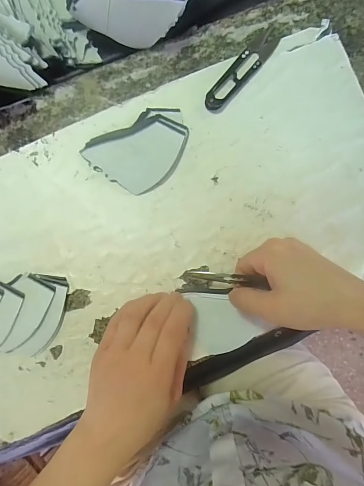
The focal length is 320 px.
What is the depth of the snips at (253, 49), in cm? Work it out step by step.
Opposite edges: (274, 36), (208, 110)
Real size ~ 9.8 cm
Size in the image = sqrt((274 - 208)**2 + (110 - 36)**2) = 99 px
Distance = focal length * real size / size in the image = 320 * 9.8 / 99 = 31.7 cm
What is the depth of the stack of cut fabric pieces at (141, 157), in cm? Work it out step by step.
Opposite edges: (88, 163), (181, 112)
Real size ~ 10.2 cm
Size in the image = sqrt((181 - 88)**2 + (163 - 112)**2) = 106 px
Distance = focal length * real size / size in the image = 320 * 10.2 / 106 = 30.8 cm
